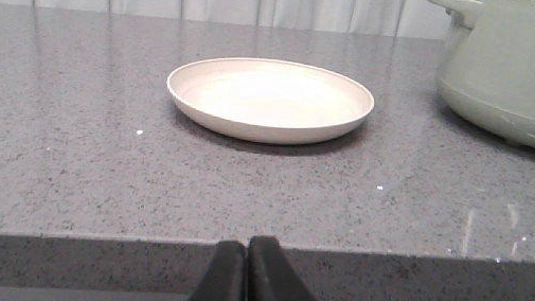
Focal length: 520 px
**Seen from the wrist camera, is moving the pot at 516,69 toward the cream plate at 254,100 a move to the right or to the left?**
left

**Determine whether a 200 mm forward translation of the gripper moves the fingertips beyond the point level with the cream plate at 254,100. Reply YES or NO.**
NO

